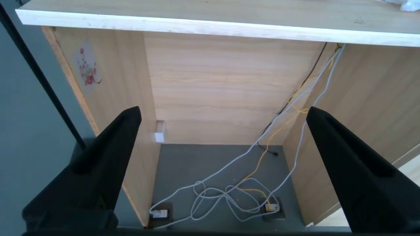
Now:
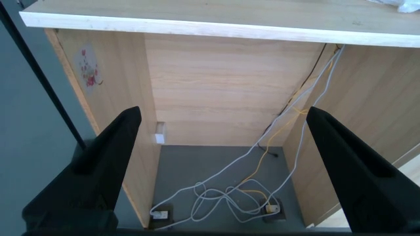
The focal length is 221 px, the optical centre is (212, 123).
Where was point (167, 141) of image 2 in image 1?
[167, 140]
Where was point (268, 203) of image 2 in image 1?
[268, 202]
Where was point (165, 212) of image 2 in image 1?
[165, 211]
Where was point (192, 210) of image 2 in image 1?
[192, 208]
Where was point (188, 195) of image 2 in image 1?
[187, 193]
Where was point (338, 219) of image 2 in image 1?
[338, 218]
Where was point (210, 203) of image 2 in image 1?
[209, 202]
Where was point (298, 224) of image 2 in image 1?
[298, 223]
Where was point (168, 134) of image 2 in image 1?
[168, 133]
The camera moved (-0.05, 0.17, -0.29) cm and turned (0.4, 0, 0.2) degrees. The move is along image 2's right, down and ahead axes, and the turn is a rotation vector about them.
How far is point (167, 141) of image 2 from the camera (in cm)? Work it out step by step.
Match in image 1: (167, 140)
Lens distortion: small
Corrected for the turn = (167, 140) rotated by (-0.4, 0, -0.2) degrees = (167, 142)
Shift in y = 142 - 141 = 1 px, too small to triangulate
Depth: about 128.8 cm
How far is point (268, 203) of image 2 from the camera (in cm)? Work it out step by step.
Match in image 1: (268, 202)
Lens distortion: small
Corrected for the turn = (268, 202) rotated by (-0.4, 0, -0.2) degrees = (268, 204)
Shift in y = 204 - 203 = 1 px, too small to triangulate
Depth: about 114.4 cm
